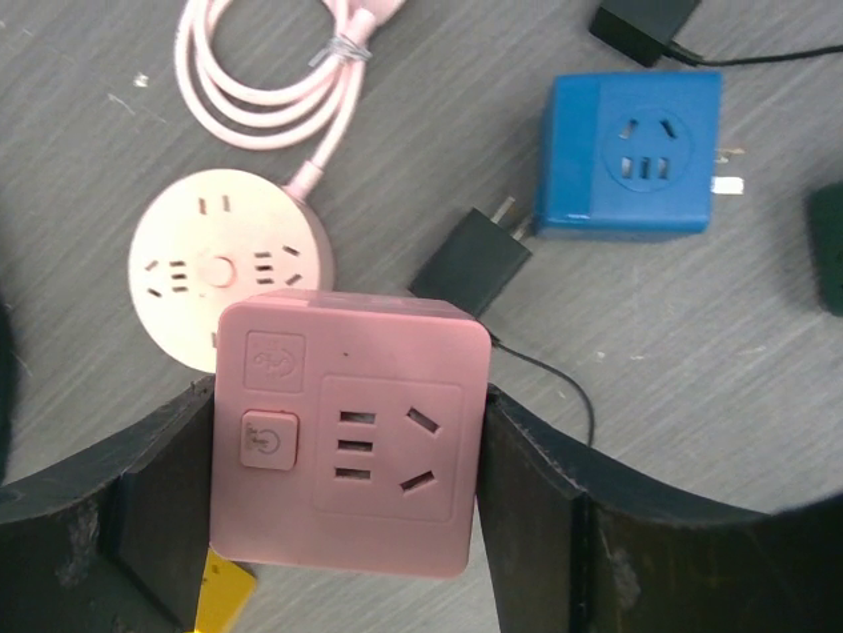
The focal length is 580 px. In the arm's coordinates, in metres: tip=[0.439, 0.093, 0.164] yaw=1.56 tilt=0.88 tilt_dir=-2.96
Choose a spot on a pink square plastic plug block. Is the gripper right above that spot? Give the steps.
Pink square plastic plug block: at (348, 403)
Going straight down, the gripper lands at: (347, 396)
Offset right in the picture ≈ 0.007 m
Offset up in the picture ≈ 0.002 m
Picture right, in the arm's axes = (cos(yaw), sin(yaw)) = (cos(1.56), sin(1.56)) = (0.011, 1.000)
Picture up, in the arm's axes = (-sin(yaw), cos(yaw)) = (-1.000, 0.011)
Move = offset right * picture right + offset up * picture up = 0.007 * (0.011, 1.000) + 0.002 * (-1.000, 0.011) = (-0.002, 0.007) m
New position = tip + move = (0.439, 0.093) + (-0.002, 0.007) = (0.437, 0.100) m
Distance to move = sqrt((-0.002)^2 + 0.007^2) = 0.007 m
Lined up (within 0.02 m)? 0.007 < 0.02, so yes
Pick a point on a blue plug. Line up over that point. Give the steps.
Blue plug: at (630, 123)
Going straight down, the gripper lands at: (347, 396)
Offset right in the picture ≈ 0.087 m
Offset up in the picture ≈ 0.093 m
Picture right, in the arm's axes = (cos(yaw), sin(yaw)) = (cos(1.56), sin(1.56)) = (0.011, 1.000)
Picture up, in the arm's axes = (-sin(yaw), cos(yaw)) = (-1.000, 0.011)
Move = offset right * picture right + offset up * picture up = 0.087 * (0.011, 1.000) + 0.093 * (-1.000, 0.011) = (-0.092, 0.088) m
New position = tip + move = (0.439, 0.093) + (-0.092, 0.088) = (0.347, 0.181) m
Distance to move = sqrt((-0.092)^2 + 0.088^2) = 0.127 m
Lined up before the move (within 0.02 m)? 0.127 >= 0.02, so no
